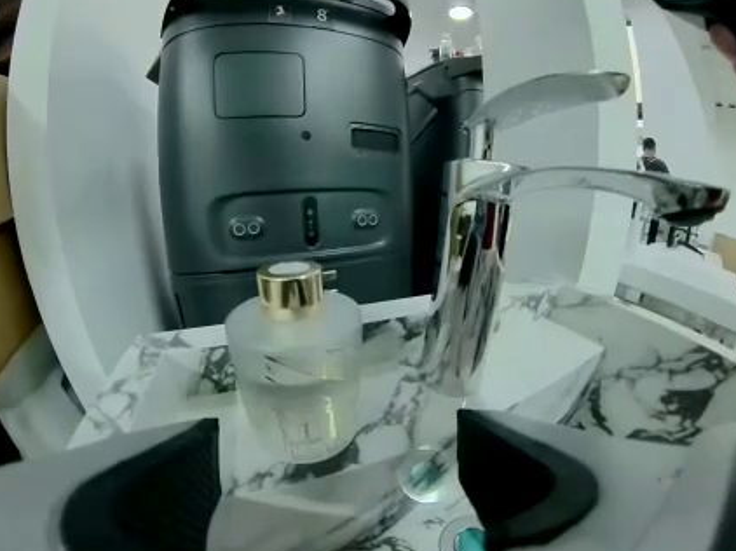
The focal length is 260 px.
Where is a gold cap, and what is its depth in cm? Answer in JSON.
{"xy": [288, 288], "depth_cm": 11.4}
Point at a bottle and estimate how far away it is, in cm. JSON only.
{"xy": [293, 340], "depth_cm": 10.9}
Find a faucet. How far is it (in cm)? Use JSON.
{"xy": [483, 185], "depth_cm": 12.7}
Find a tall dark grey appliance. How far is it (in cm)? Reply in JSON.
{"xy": [278, 72], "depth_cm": 37.8}
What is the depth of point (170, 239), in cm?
46.1
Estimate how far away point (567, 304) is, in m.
0.241
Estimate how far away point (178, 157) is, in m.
0.403
